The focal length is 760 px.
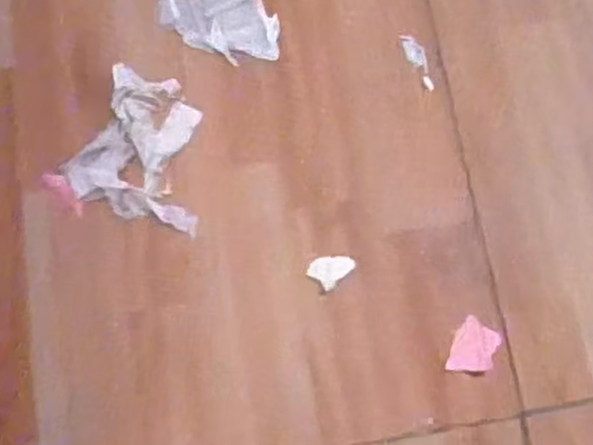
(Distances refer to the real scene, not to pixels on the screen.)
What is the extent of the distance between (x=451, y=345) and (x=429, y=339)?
19mm

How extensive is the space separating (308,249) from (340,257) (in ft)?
0.090

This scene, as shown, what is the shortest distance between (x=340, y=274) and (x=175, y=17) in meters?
0.273

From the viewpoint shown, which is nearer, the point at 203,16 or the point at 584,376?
the point at 584,376

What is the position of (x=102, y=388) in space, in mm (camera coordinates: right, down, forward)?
(-150, 128, 597)

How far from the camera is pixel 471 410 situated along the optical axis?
60.2 cm

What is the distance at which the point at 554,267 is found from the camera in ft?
2.094

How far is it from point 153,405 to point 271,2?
0.364 meters

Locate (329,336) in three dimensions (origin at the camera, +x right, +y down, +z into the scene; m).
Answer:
(0.027, 0.091, 0.616)

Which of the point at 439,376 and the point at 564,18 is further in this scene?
the point at 564,18

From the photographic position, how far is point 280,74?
67.0cm

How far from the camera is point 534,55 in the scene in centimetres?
67.5

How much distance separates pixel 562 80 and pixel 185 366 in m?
0.410

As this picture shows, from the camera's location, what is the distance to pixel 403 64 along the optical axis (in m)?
0.674

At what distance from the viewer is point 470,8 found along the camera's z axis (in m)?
0.684

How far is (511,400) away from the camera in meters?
0.605

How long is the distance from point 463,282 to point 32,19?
44.2 centimetres

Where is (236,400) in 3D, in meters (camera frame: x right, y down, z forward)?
(-0.047, 0.139, 0.605)

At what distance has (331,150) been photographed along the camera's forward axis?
654 mm

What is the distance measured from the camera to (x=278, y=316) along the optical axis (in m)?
0.618

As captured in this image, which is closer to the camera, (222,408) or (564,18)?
(222,408)
